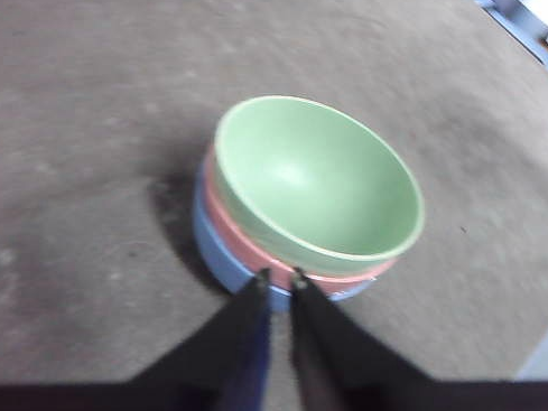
### Tell which is farther away: the red bowl located at x=240, y=242 or pixel x=127, y=27.
1) pixel x=127, y=27 2) the red bowl located at x=240, y=242
1

### how far is it the red bowl located at x=240, y=242 to the green bowl located at x=314, y=176
1) 22 centimeters 2) 34 centimeters 3) 14 centimeters
3

### Along the viewing direction, how far away is the green bowl located at x=314, y=176?
1) 43 centimeters 2) 77 centimeters 3) 23 centimeters
1

### Need the closer of pixel x=331, y=25 and pixel x=340, y=95 to the camera.
1) pixel x=340, y=95 2) pixel x=331, y=25
1

